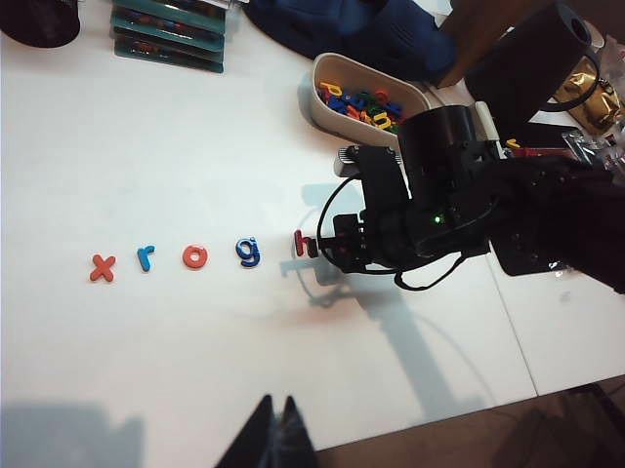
### Along the camera's optical axis, how much farther is the point at [475, 76] than the point at [435, 147]? Report lengths in millimeters.
roughly 456 millimeters

### I'd like to know the distance between the point at [435, 147] and the point at [106, 264]. Report lengths in millimeters.
roughly 313 millimeters

### the point at [382, 404] further than 240 millimeters from cam
yes

### Tell me the distance from the viewpoint to the point at [157, 185]. Report lengths in millimeters.
roughly 478 millimeters

### Estimate the camera's range to the point at [342, 203]. Report lengths in millimeters.
roughly 569 millimeters

### If I'm looking through this camera, how far away is the point at [106, 264]? Report lengths in millimeters.
roughly 417 millimeters

### how far away is the point at [96, 157] from the camera in this shot
Report lengths in millimeters.
roughly 465 millimeters

